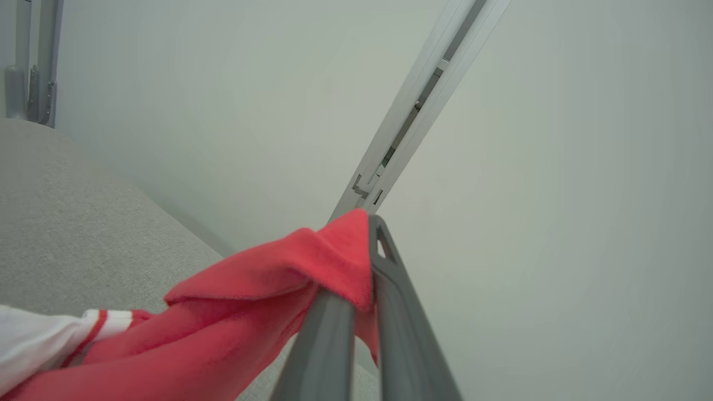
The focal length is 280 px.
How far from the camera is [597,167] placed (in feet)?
1.427

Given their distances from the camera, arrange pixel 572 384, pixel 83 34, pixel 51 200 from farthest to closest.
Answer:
pixel 83 34
pixel 572 384
pixel 51 200

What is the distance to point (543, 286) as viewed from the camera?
1.635ft

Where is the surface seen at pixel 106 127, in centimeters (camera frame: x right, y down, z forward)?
(-72.2, -20.5, 76.7)

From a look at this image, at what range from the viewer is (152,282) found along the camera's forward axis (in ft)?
1.011

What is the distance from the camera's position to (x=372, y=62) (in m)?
0.508

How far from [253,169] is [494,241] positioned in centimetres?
53.4

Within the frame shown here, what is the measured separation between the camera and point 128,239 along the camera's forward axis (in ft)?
1.117

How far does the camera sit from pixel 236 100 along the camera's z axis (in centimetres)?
61.3

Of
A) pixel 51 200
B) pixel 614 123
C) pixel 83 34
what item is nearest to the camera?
pixel 51 200

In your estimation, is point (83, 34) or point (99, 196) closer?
point (99, 196)

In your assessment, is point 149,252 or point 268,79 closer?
point 149,252

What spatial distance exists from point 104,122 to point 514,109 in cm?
104.0

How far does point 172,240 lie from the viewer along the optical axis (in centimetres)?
38.2

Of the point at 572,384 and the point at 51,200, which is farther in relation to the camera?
the point at 572,384

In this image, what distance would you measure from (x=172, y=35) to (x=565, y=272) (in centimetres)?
97.1

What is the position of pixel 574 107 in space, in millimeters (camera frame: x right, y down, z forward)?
(350, -146, 428)

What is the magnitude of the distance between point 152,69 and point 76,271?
60.5 cm

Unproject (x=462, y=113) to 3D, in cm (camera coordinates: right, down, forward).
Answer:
(18.7, -15.0, 48.2)

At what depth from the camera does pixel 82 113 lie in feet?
2.583

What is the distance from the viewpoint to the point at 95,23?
0.698 metres

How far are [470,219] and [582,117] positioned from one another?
0.241 metres

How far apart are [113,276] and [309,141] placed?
39.3cm
